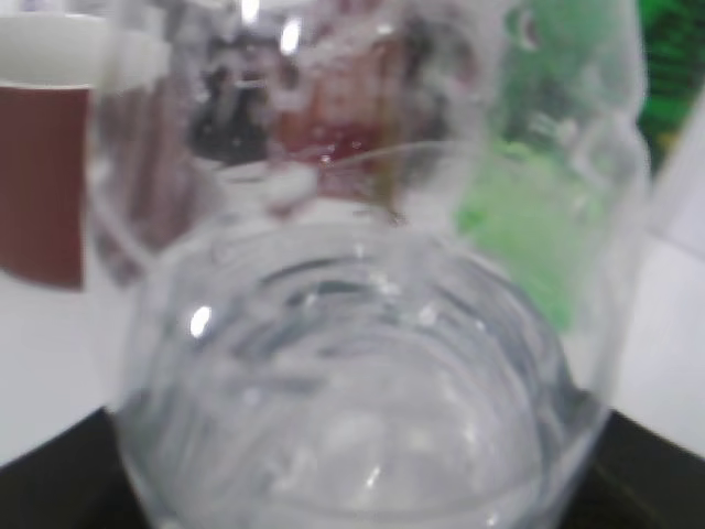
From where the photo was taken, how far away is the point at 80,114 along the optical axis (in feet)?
0.57

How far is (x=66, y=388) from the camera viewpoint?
0.574 feet

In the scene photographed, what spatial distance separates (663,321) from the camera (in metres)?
0.27

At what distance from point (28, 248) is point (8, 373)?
0.148 feet

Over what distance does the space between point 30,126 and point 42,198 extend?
0.086ft

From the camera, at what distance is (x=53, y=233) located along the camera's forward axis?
0.19 meters

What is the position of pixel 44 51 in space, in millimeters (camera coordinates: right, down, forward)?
(-125, -78, 219)

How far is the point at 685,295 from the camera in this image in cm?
29.0

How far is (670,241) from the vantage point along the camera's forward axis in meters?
0.32

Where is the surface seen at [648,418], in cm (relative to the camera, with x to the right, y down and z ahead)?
(11.8, 7.0, 21.8)

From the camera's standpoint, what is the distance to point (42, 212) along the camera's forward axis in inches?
7.40

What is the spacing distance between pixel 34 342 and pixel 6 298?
0.03 meters

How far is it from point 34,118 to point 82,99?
0.01m

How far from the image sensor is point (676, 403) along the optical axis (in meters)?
0.23

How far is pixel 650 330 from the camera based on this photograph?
0.868 ft

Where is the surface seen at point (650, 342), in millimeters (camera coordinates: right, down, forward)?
(139, 46, 257)

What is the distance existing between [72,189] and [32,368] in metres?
0.06

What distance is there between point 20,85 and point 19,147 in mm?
21
